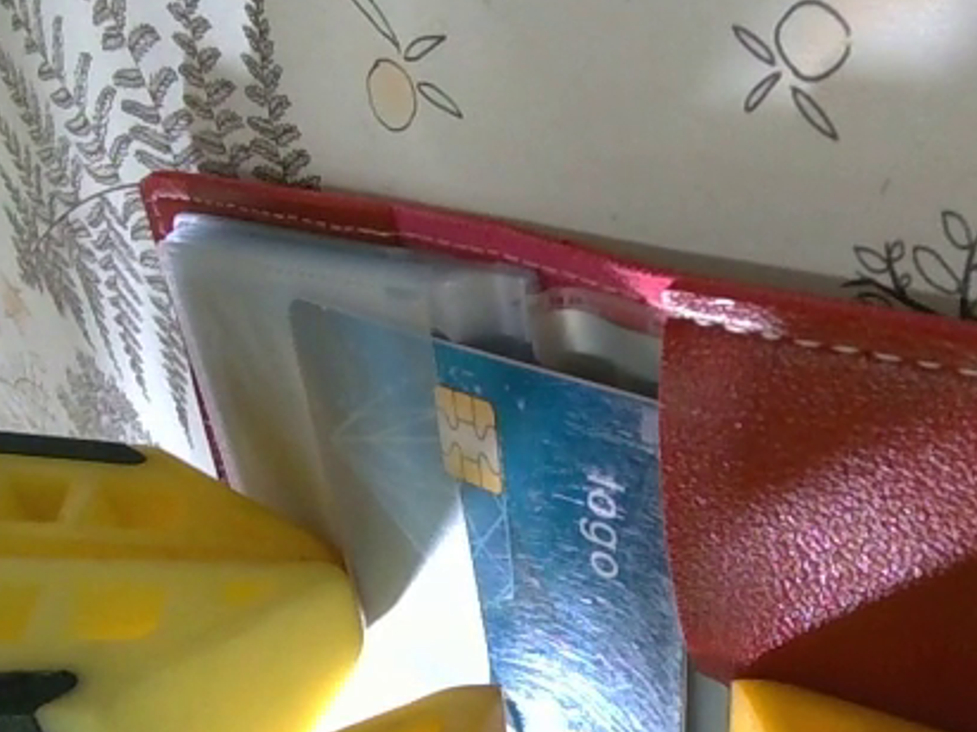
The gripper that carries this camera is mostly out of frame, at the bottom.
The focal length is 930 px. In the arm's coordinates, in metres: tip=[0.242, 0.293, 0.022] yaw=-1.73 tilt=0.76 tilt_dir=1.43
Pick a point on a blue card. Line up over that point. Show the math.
Blue card: pixel (566, 611)
Going straight down, the gripper lands at: (653, 698)
Gap right in the image ≈ -0.011 m
Gap up in the image ≈ 0.006 m
Image right, in the arm's axes = (cos(yaw), sin(yaw)) = (cos(-1.73), sin(-1.73)) = (-0.159, -0.987)
Image up, in the arm's axes = (-sin(yaw), cos(yaw)) = (0.987, -0.159)
Move = gap right × image right + gap up × image up = -0.011 × (-0.159, -0.987) + 0.006 × (0.987, -0.159) = (0.008, 0.010) m
Goal = tip + move = (0.242, 0.293) + (0.008, 0.010) = (0.250, 0.303) m
Distance to move = √(0.008² + 0.010²) = 0.013 m
Lined up before the move (within 0.02 m)? 0.013 < 0.02, so yes
